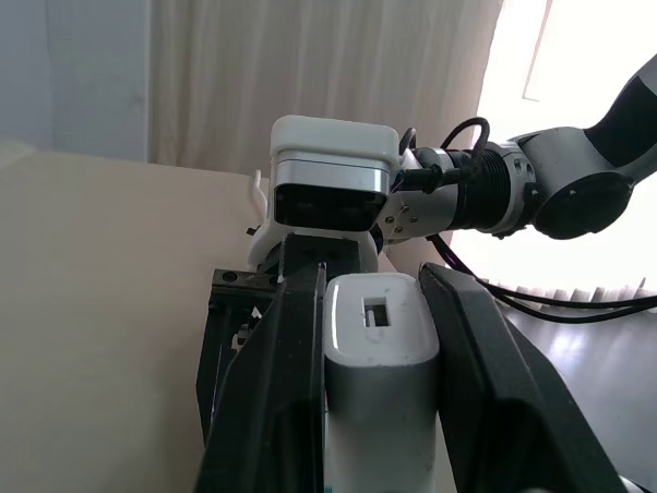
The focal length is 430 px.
- how far the pale pleated curtain at (310,69) from pixel (349,287)
A rough figure will do.
- ~1436 mm.
- How much more distant than pixel (506,216) is the pale pleated curtain at (310,69)? A rough figure will do.
- ~1106 mm.
- depth from camera for pixel (348,197)
A rough figure will do.
- ~157 mm.
- Find which of pixel (586,170) and pixel (534,488) lies farther from the camera.
- Pixel (586,170).
- In this picture, how far from the camera is pixel (219,295)? A rough figure will do.
- ~169 mm.
